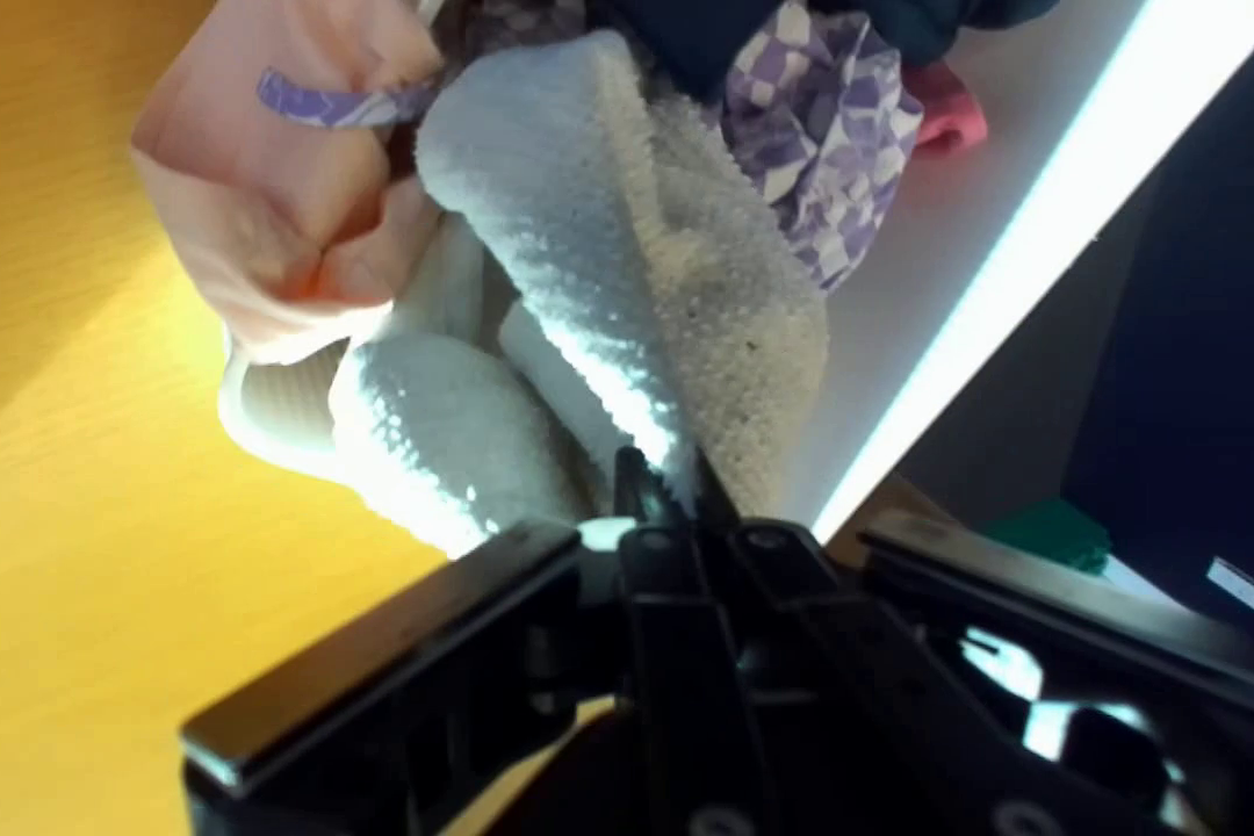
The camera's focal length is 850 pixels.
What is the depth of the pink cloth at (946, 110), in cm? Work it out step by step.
Actual span ≈ 4.1 cm
Endpoints: (937, 63), (954, 153)
Span in pixels = sqrt((954 - 937)^2 + (153 - 63)^2) = 92 px
Distance = focal length * actual span / span in pixels = 850 * 4.1 / 92 = 37.9 cm
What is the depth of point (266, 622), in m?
0.525
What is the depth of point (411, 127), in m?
0.225
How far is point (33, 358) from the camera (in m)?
0.390
